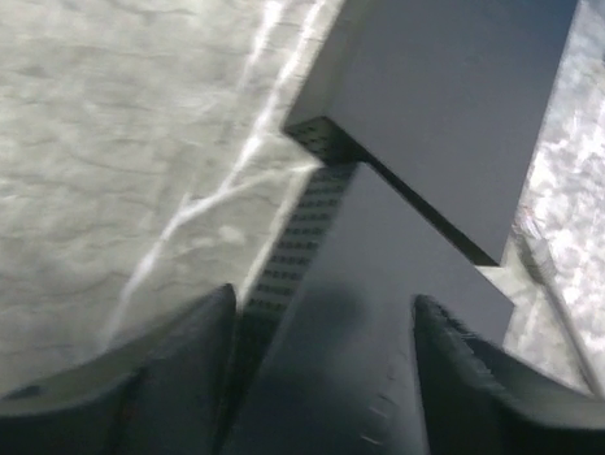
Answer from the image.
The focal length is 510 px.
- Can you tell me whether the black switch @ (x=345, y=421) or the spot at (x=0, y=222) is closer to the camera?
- The spot at (x=0, y=222).
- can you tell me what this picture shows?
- two dark, flat boxes, at least one with rows of small holes along its side, sit close together on a pale streaked surface, with blurry dark gripper fingers at the bottom and a thin dark strip on the right.
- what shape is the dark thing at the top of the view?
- it's a flat rectangular box.
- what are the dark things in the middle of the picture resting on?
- they're resting on a pale, mottled surface with whitish streaks.
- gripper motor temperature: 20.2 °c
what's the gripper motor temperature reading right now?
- it's reading 20.2 °c.
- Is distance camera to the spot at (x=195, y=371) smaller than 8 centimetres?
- No.
